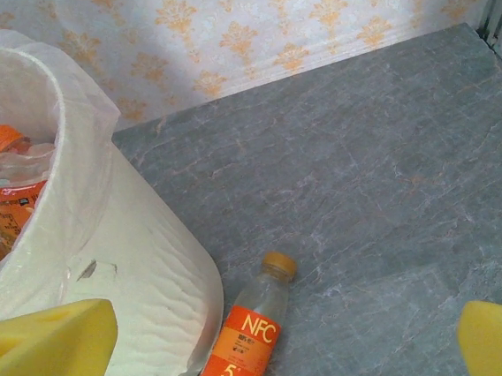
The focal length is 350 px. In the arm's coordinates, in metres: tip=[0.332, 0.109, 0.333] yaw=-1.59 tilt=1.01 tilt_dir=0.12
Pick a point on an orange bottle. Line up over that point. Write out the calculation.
Orange bottle: at (248, 335)
Where the gripper would land: (353, 373)
Error right in the image ≈ -0.096 m
Error up in the image ≈ 0.032 m
Image right, in the arm's axes = (cos(yaw), sin(yaw)) = (cos(-1.59), sin(-1.59)) = (-0.019, -1.000)
Image up, in the arm's axes = (-sin(yaw), cos(yaw)) = (1.000, -0.019)
Move = error right × image right + error up × image up = -0.096 × (-0.019, -1.000) + 0.032 × (1.000, -0.019) = (0.034, 0.095) m
Target = tip + move = (0.332, 0.109) + (0.034, 0.095) = (0.366, 0.204) m
Length of the move = √(0.034² + 0.095²) = 0.101 m
Lined up before the move (within 0.02 m)? 0.101 ≥ 0.02, so no
